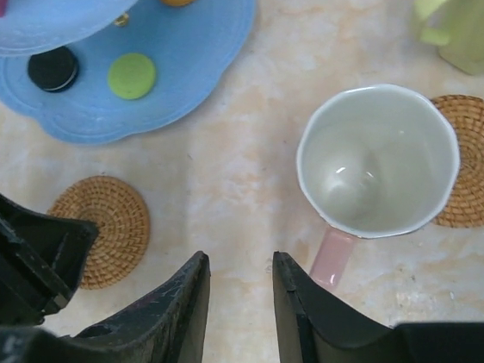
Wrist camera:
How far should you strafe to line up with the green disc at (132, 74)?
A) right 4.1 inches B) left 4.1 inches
B)
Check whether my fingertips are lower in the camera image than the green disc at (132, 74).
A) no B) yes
B)
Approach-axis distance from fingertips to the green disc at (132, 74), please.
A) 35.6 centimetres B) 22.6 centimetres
B)
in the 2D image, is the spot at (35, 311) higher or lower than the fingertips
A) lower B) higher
A)
